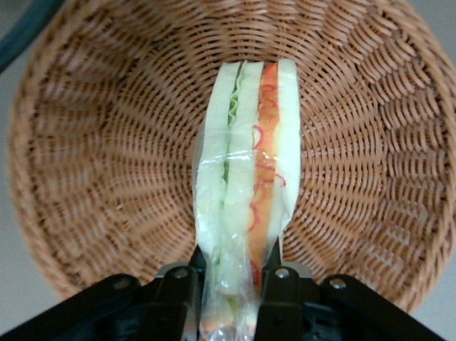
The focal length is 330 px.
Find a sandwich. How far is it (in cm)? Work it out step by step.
Location: (246, 165)
Edges: (193, 199), (296, 199)
Apparent size = 296 - 193 = 103 px
Physical size ~ 4.6 cm
Distance from the camera = focal length * physical size / apparent size = 330 * 4.6 / 103 = 14.7 cm
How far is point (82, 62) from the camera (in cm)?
21.0
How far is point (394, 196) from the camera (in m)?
0.242
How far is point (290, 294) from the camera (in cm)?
10.4
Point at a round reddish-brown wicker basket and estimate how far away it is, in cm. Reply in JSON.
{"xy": [389, 113], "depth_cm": 23.5}
